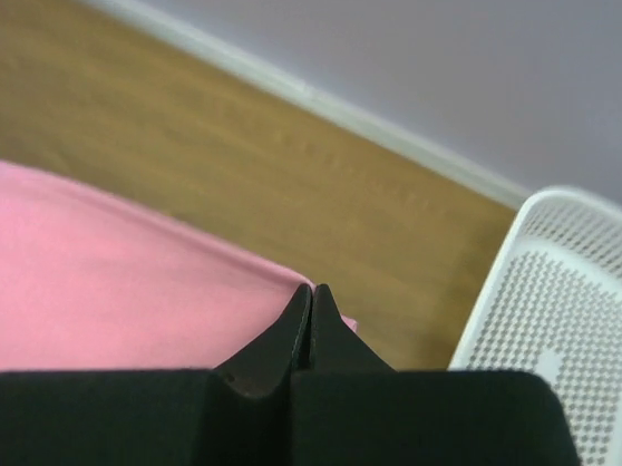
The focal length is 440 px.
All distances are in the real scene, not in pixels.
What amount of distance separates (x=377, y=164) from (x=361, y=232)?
0.110 metres

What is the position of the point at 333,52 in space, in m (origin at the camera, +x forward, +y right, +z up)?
(0.595, 0.031, 0.243)

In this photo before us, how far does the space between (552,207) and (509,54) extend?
18.3 cm

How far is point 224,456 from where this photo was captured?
45 millimetres

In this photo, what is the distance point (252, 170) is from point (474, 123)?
0.972 feet

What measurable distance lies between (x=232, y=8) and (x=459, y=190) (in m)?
0.403

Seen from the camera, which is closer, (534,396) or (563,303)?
(534,396)

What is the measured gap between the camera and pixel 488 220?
57.4 cm

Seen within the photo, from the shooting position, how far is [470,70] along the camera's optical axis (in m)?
0.518

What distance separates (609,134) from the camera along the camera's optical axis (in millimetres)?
493

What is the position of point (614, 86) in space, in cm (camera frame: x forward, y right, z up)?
(45.0, 32.2, 15.6)

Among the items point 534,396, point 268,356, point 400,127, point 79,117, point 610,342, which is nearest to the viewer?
point 534,396

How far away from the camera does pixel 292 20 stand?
0.587m

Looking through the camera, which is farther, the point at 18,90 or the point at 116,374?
the point at 18,90

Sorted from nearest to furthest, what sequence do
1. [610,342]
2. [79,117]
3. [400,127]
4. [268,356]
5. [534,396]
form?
1. [534,396]
2. [268,356]
3. [610,342]
4. [79,117]
5. [400,127]

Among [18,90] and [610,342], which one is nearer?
[610,342]

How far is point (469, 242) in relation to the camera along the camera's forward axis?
1.820ft

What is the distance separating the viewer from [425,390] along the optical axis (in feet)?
0.106

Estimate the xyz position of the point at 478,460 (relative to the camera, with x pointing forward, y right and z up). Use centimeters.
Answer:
(2.9, 1.1, -1.5)

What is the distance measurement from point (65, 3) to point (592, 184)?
0.788m

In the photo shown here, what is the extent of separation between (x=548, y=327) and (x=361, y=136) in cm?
34.2

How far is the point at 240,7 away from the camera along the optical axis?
61.0 centimetres

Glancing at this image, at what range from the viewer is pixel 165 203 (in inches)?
20.83
